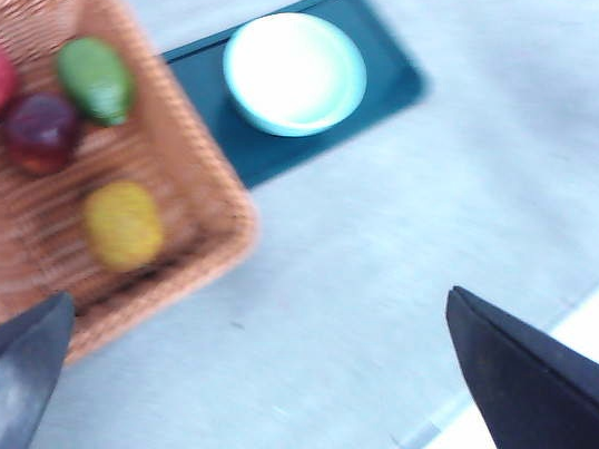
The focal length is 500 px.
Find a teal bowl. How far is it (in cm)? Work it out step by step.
Position in the image: (294, 74)
Opposite edges: (265, 17), (326, 130)
Size in pixels = sqrt((326 - 265)^2 + (130 - 17)^2) = 128 px
Real size ≈ 12.1 cm
Depth = focal length * real size / size in pixels = 500 * 12.1 / 128 = 47.3 cm
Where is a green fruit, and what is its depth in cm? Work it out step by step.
Position in the image: (95, 80)
Opposite edges: (66, 42), (127, 116)
Size in pixels = sqrt((127 - 66)^2 + (116 - 42)^2) = 96 px
Real size ≈ 7.8 cm
Depth = focal length * real size / size in pixels = 500 * 7.8 / 96 = 40.6 cm
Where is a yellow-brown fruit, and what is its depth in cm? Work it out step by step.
Position in the image: (124, 224)
Opposite edges: (109, 183), (137, 269)
Size in pixels = sqrt((137 - 109)^2 + (269 - 183)^2) = 90 px
Real size ≈ 6.8 cm
Depth = focal length * real size / size in pixels = 500 * 6.8 / 90 = 37.8 cm
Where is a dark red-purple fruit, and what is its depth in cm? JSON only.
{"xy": [40, 133], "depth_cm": 37.9}
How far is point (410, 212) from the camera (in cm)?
48.6
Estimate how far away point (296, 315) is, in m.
0.427
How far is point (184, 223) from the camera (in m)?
0.432
